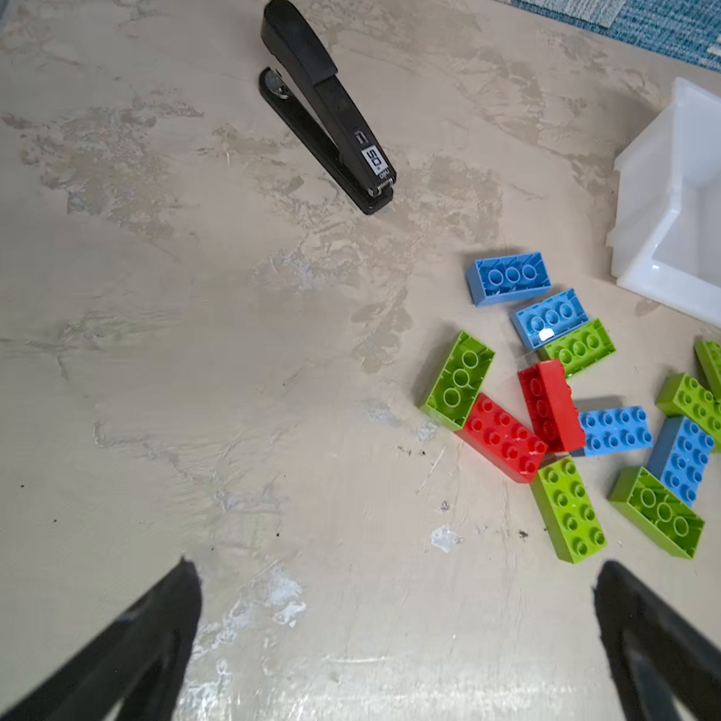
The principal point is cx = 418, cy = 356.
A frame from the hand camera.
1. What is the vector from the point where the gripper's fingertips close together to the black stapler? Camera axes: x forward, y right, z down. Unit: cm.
22.0, -4.2, -19.9
